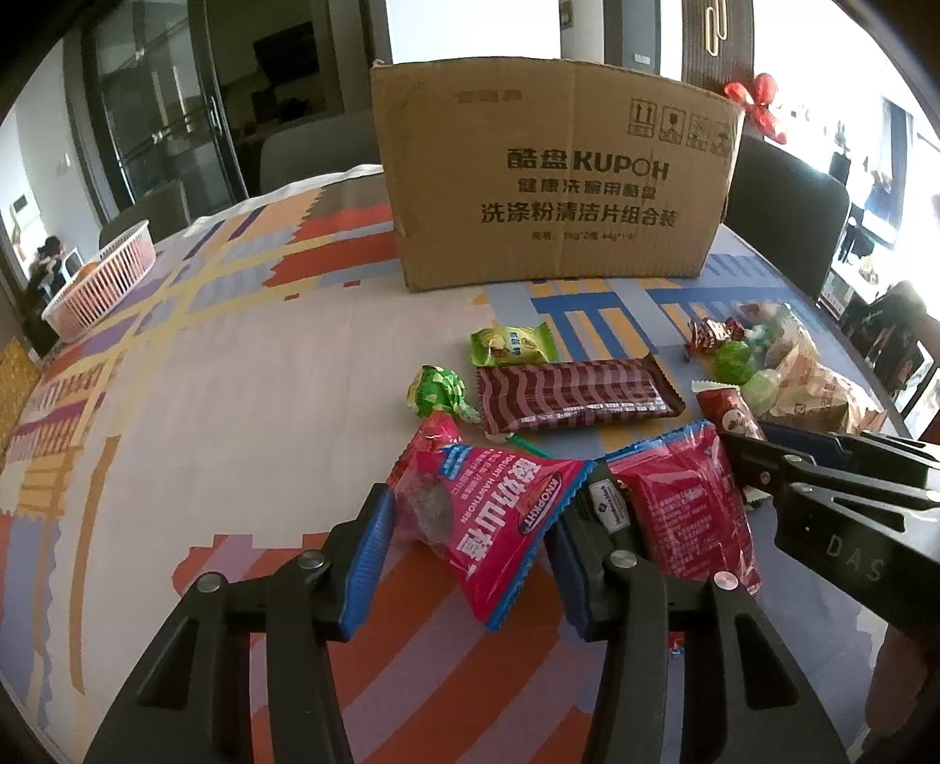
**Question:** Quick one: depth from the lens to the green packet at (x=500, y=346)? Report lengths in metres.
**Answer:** From the lens, the green packet at (x=500, y=346) is about 0.173 m away.

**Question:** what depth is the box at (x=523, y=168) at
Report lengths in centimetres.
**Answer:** The z-distance from the camera to the box at (x=523, y=168) is 16.6 cm.

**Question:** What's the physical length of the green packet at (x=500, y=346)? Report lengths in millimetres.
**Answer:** End to end, the green packet at (x=500, y=346) spans about 43 mm.

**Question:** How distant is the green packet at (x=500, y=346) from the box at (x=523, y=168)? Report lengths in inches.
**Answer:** The distance from the box at (x=523, y=168) to the green packet at (x=500, y=346) is 4.0 in.

